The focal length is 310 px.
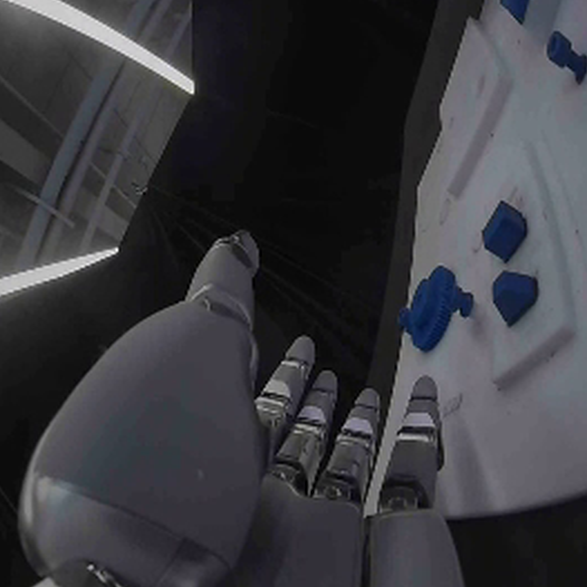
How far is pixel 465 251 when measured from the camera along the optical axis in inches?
8.30

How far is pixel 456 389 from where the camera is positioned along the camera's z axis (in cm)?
16.8

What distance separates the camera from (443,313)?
0.206m

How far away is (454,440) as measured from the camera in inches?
5.90

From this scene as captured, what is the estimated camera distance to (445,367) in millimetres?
191

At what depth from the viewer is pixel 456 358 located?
0.180 m

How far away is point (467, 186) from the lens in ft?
0.758
